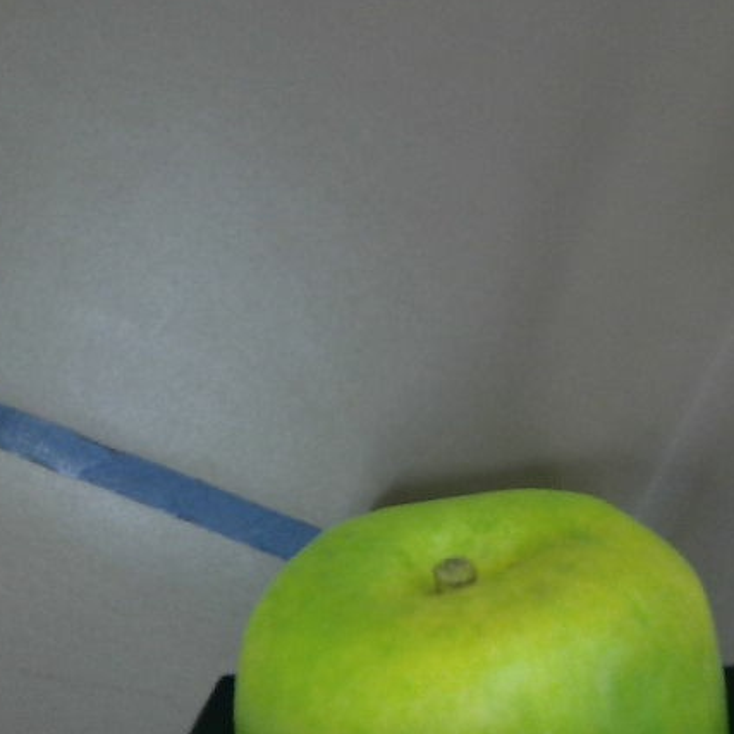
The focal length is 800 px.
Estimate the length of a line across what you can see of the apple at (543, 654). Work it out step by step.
Real size: about 7.8 cm
Edges: (241, 654), (719, 654)
Size in the image = 719 - 241 = 478 px
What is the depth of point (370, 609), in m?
0.13
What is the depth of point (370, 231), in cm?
15.4
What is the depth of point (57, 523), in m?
0.17
